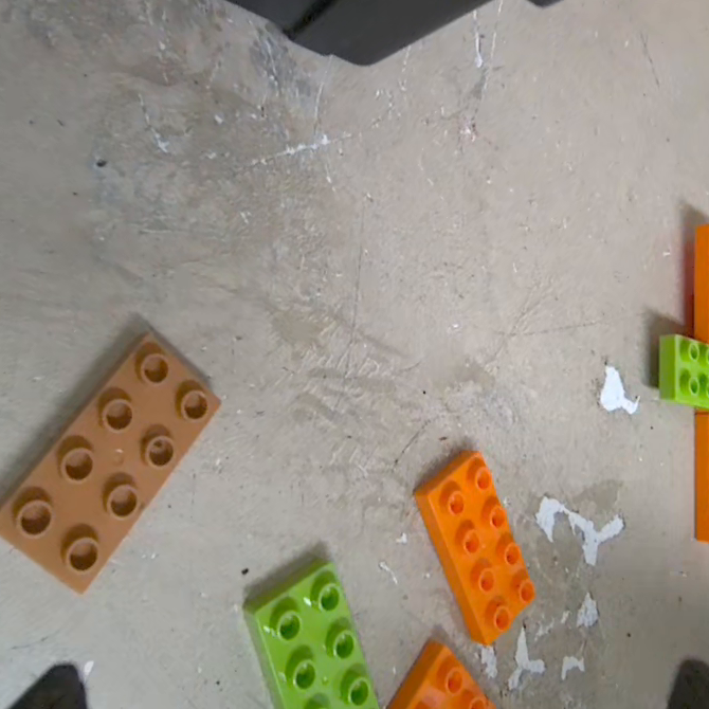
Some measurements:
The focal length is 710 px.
Q: Suppose the brown brick located at <106, 464> and the lime green brick located at <317, 680> swapped spots. In the image, which side of the lime green brick located at <317, 680> would the brown brick located at <106, 464> then be on: right or left?
A: right
Q: If this image had been mistakenly mirrored left-to-right, on which side of the lime green brick located at <317, 680> would the brown brick located at <106, 464> appear, right or left?
A: right
Q: Suppose the gripper picks items starting from the bottom of the frame and working up. Which of the lime green brick located at <317, 680> or the brown brick located at <106, 464> does it pick first?
A: the lime green brick
